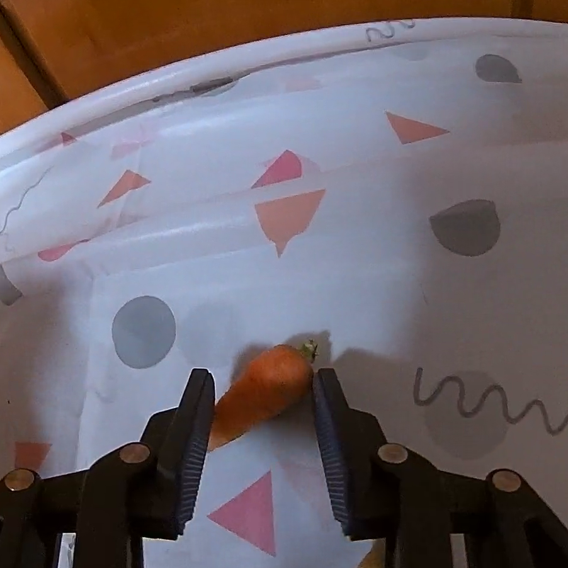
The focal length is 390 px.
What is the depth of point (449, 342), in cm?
12.4
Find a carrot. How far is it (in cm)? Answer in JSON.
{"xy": [275, 378], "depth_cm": 11.4}
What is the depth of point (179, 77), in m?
0.236
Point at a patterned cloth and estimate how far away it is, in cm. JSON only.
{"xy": [516, 230], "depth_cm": 13.1}
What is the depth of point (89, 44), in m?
0.235
